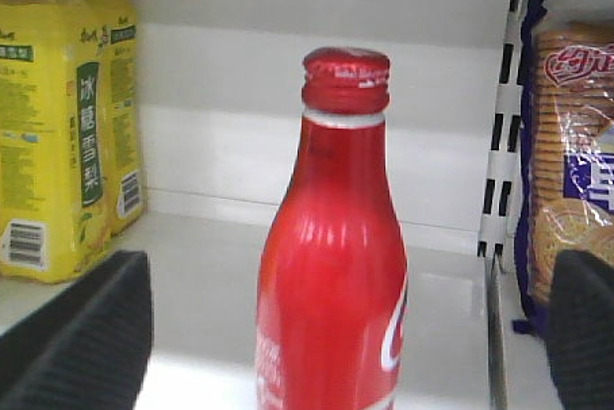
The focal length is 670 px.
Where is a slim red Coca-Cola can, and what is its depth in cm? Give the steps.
Location: (333, 288)
Opposite edges: (261, 261), (406, 266)
Span in the image = sqrt((406 - 261)^2 + (266 - 261)^2) = 145 px
Physical span: about 5.0 cm
Depth = focal length * physical span / span in the image = 670 * 5.0 / 145 = 23.1 cm
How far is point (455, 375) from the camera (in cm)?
36.7
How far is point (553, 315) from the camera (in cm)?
11.8
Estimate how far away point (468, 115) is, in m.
0.487
